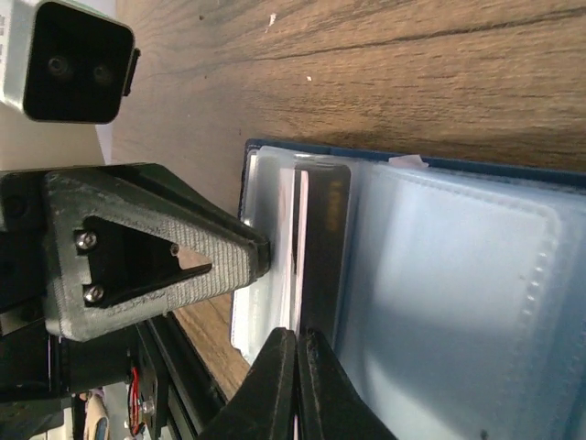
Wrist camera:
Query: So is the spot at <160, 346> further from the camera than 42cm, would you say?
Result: no
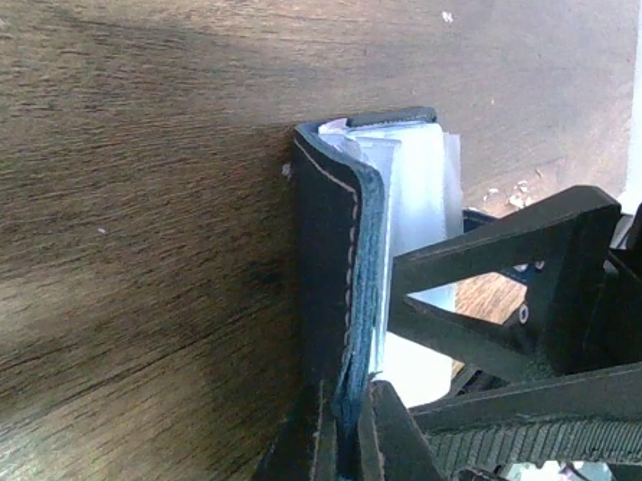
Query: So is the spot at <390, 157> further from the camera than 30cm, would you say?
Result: no
